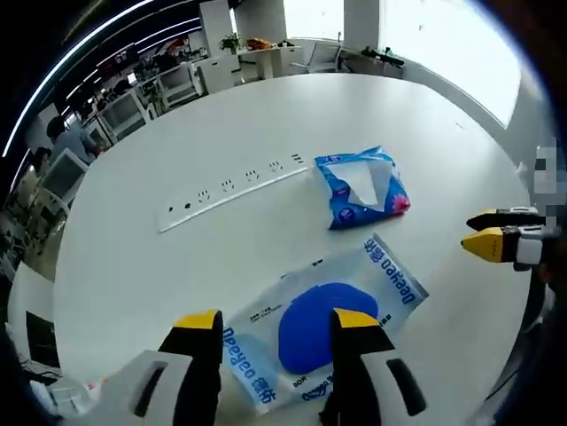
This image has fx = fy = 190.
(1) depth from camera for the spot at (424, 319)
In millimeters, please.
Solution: It's 119 millimeters away.
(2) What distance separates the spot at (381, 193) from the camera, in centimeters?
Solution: 17.2 centimeters, roughly.
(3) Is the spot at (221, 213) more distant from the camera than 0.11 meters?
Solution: Yes
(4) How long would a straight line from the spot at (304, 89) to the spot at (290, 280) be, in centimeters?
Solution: Roughly 45.1 centimeters in a straight line.
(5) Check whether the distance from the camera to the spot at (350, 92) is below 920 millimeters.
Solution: Yes
